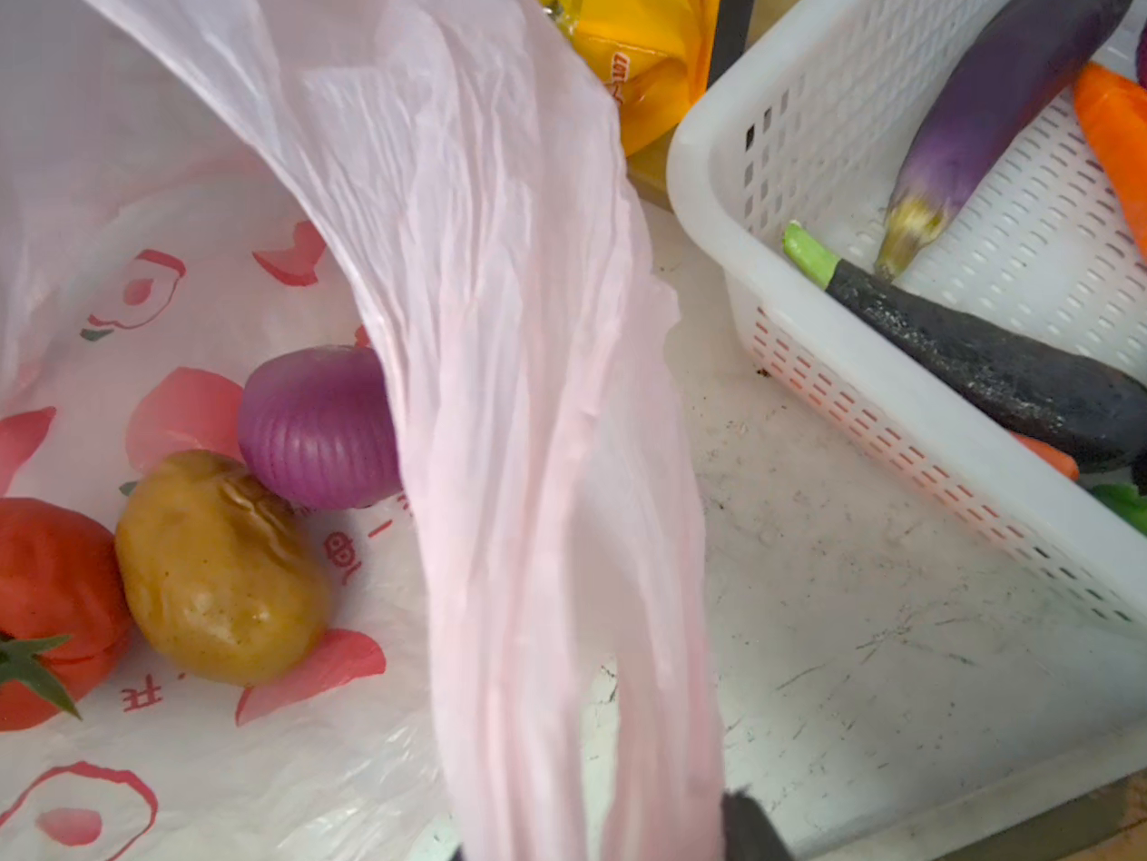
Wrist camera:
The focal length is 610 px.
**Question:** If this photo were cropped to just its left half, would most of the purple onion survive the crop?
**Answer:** yes

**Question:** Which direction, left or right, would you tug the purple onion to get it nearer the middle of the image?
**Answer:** right

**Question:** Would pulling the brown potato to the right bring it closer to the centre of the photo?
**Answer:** yes

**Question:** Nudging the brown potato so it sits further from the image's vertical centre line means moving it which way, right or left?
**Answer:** left

